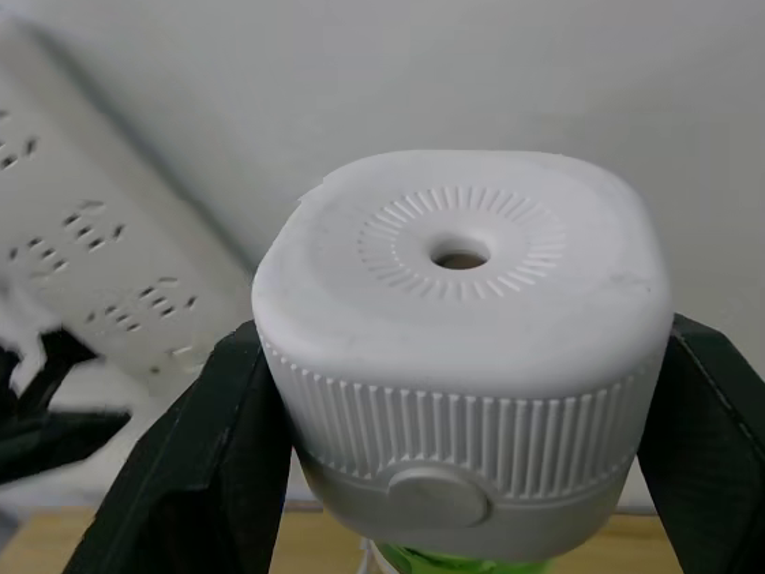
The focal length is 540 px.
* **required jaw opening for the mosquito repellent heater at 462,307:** 1.9 inches
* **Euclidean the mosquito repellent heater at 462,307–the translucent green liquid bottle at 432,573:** 2.0 inches
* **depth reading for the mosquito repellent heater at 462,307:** 2.5 inches
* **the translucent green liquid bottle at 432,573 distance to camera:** 3.4 inches
